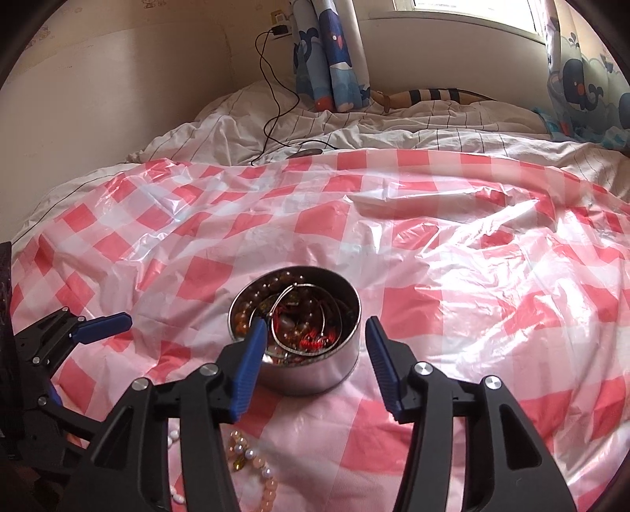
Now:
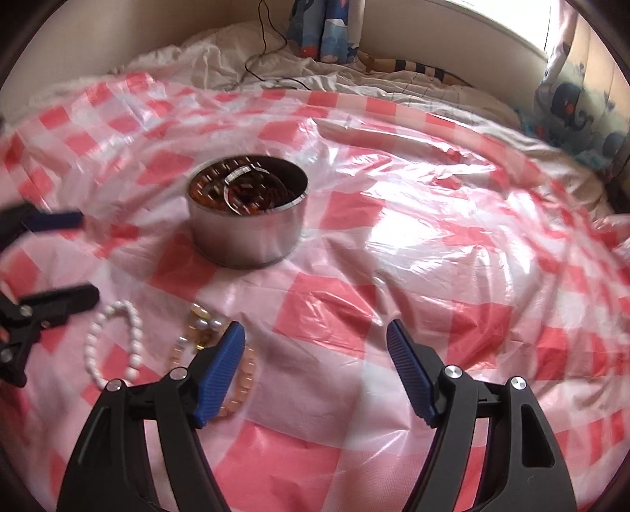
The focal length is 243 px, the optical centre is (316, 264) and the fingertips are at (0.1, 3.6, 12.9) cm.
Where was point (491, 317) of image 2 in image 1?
[551, 409]
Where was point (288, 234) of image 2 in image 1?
[346, 355]
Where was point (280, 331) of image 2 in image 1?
[346, 466]
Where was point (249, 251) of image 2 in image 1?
[308, 383]
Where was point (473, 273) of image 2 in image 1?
[536, 363]
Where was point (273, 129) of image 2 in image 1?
[309, 219]
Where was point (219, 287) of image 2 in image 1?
[283, 424]
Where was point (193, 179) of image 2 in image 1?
[235, 302]
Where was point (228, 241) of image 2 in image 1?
[285, 380]
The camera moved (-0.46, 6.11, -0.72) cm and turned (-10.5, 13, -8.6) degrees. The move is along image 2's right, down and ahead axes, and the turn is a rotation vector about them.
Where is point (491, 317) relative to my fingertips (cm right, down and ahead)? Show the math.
Same point in image 1: (551, 409)
Lens distortion: too large to triangulate
Depth by eye ≈ 13.9 cm
Right of the camera ≈ 12.8 cm
Down from the camera ≈ 3.9 cm
Offset = (right, down, depth) - fingertips = (12.8, 3.9, 13.9) - (0.1, 3.6, 12.9) = (12.7, 0.3, 1.0) cm
Between the fingers? no
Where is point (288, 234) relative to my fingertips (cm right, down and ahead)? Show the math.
Same point in image 1: (346, 355)
Lens distortion: too large to triangulate
Depth by eye ≈ 17.5 cm
Right of the camera = (x - centre x) * depth / focal length = (288 - 316) * 17.5 / 243 = -2.0 cm
Down from the camera = (y - centre y) * depth / focal length = (234 - 264) * 17.5 / 243 = -2.2 cm
Offset = (right, down, depth) - fingertips = (-2.0, -2.2, 17.5) - (0.1, 3.6, 12.9) = (-2.1, -5.8, 4.6) cm
Between the fingers? no
